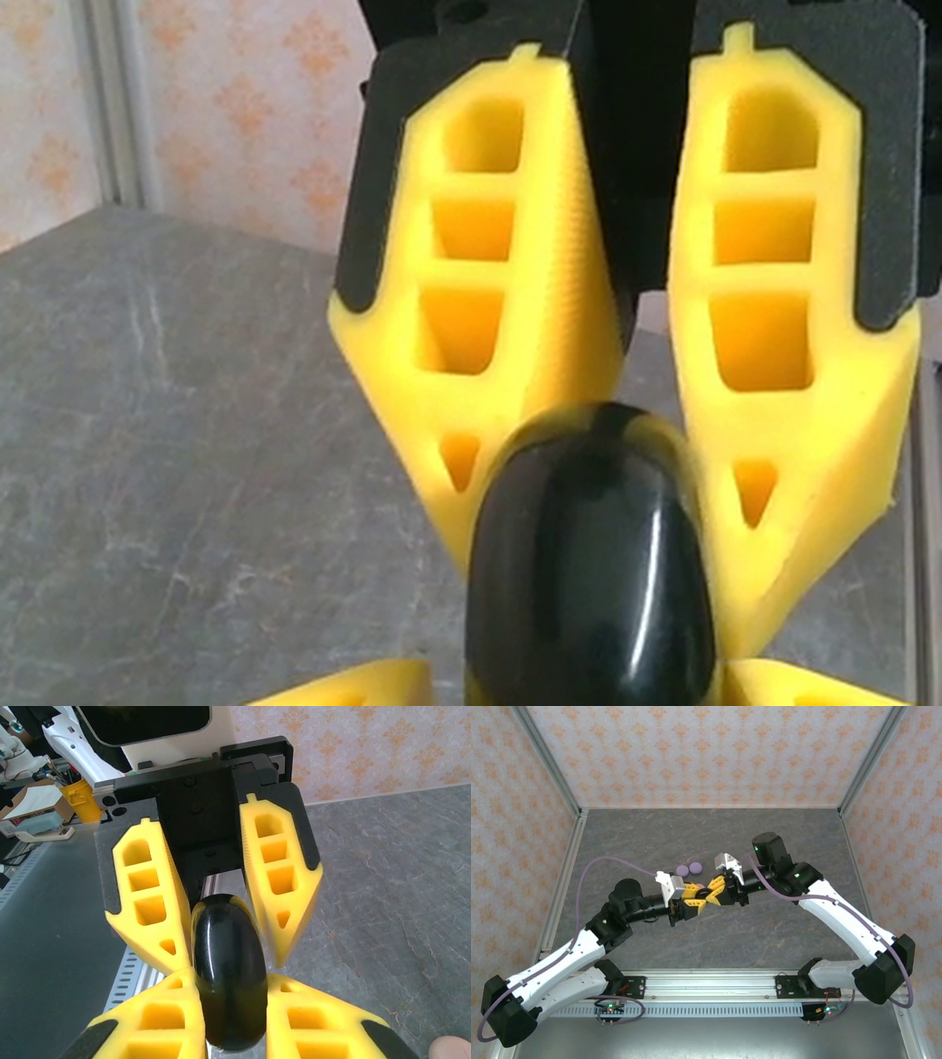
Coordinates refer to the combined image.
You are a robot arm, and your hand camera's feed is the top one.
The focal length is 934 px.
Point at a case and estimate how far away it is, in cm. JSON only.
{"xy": [600, 572], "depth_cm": 7.1}
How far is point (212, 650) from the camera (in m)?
0.432
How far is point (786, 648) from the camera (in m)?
0.468
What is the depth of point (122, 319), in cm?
66.9
